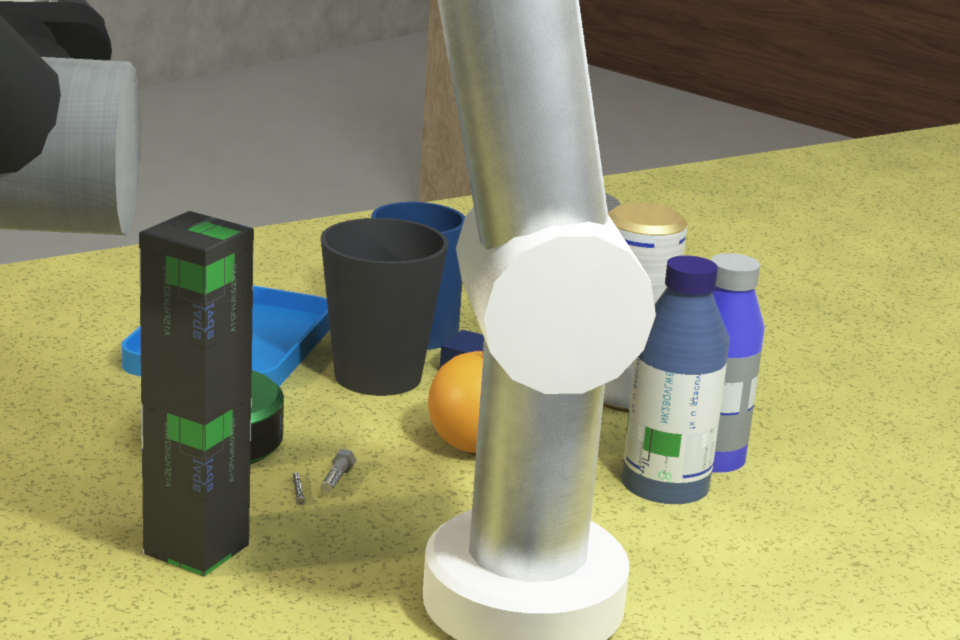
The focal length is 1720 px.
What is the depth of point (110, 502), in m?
1.00
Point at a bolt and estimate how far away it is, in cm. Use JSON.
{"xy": [338, 469], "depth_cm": 103.8}
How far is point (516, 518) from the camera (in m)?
0.87
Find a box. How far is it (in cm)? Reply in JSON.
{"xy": [196, 389], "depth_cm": 89.2}
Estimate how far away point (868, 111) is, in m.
4.11
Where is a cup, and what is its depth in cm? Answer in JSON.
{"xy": [381, 301], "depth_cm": 111.9}
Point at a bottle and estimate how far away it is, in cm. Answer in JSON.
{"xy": [678, 389], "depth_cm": 101.4}
